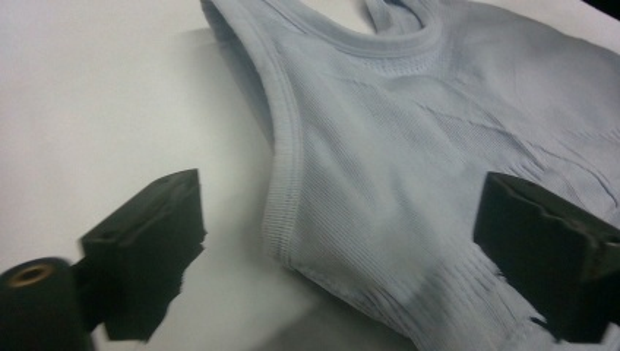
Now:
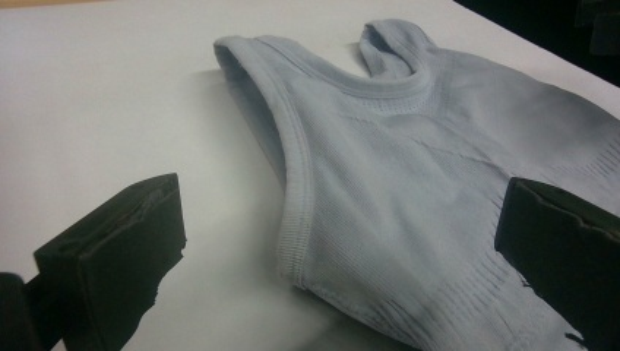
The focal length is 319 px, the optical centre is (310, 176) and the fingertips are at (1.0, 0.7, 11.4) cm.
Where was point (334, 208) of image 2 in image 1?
[323, 183]
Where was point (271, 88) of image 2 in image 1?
[258, 48]
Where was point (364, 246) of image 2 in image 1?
[355, 226]
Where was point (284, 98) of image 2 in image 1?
[273, 59]
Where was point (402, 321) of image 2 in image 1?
[392, 309]
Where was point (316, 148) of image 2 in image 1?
[307, 116]
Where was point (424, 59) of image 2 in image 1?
[436, 11]
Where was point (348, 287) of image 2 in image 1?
[337, 271]
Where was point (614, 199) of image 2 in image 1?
out of view
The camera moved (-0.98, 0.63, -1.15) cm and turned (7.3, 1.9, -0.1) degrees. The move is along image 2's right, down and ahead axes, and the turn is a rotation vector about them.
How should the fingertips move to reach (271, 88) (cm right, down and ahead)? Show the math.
Match in image 1: (258, 48)
Lens distortion: small
Corrected for the turn = (258, 48) rotated by (-7.3, -1.9, 0.1) degrees = (250, 92)
Shift in x = 250 - 271 = -21 px
Pixels from centre = 250 - 310 = -60 px
Depth = (focal length · move right - pixels from centre · move ahead) / shift = (319 · (-0.98) - (-60) · (-1.15)) / (-21) = (-312.62 - 69) / (-21) = -381.62 / (-21) = 18.2 cm
Right of the camera = (x - centre x) · depth / focal length = (271 - 310) · 18.2 / 319 = -2.2 cm
Down from the camera = (y - centre y) · depth / focal length = (88 - 176) · 18.2 / 319 = -5.0 cm
From the fingertips = (right, down, depth) - fingertips = (-2.2, -5.0, 18.2) - (1.0, 0.7, 11.4) = (-3.2, -5.7, 6.8) cm
Between the fingers? no
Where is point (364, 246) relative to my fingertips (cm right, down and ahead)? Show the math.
Match in image 1: (355, 226)
Lens distortion: small
Corrected for the turn = (355, 226) rotated by (-7.3, -1.9, 0.1) degrees = (345, 268)
Shift in y = 268 - 246 = 22 px
Pixels from centre = 268 - 176 = 92 px
Depth = (focal length · move down - pixels from centre · move ahead) / shift = (319 · 0.63 - 92 · (-1.15)) / 22 = (200.97 - (-105.8)) / 22 = 306.77 / 22 = 13.9 cm
Right of the camera = (x - centre x) · depth / focal length = (364 - 310) · 13.9 / 319 = 2.4 cm
Down from the camera = (y - centre y) · depth / focal length = (246 - 176) · 13.9 / 319 = 3.1 cm
From the fingertips = (right, down, depth) - fingertips = (2.4, 3.1, 13.9) - (1.0, 0.7, 11.4) = (1.4, 2.4, 2.5) cm
Between the fingers? no
